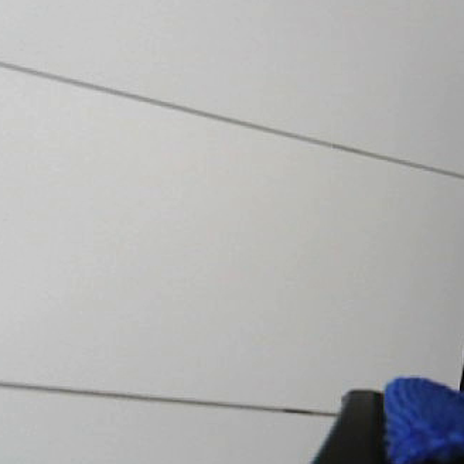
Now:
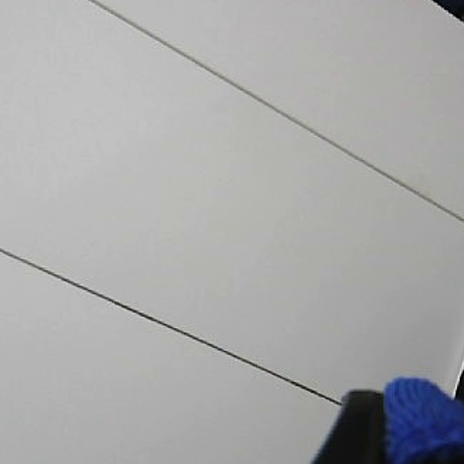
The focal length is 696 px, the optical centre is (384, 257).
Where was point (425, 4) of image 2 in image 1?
out of view
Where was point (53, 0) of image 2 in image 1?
out of view
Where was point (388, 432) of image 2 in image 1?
on the gripper
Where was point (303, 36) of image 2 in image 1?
out of view
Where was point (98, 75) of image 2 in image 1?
out of view
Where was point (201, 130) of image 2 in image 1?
out of view
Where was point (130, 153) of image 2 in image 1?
out of view
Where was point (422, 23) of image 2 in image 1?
out of view
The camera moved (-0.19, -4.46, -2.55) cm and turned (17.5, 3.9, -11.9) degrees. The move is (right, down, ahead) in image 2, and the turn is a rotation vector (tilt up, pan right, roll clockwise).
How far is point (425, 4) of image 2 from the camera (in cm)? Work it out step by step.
Match in image 1: out of view, so can't triangulate
Estimated depth: about 139.6 cm
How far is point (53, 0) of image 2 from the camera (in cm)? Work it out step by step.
Match in image 1: out of view, so can't triangulate
Estimated depth: about 107.3 cm
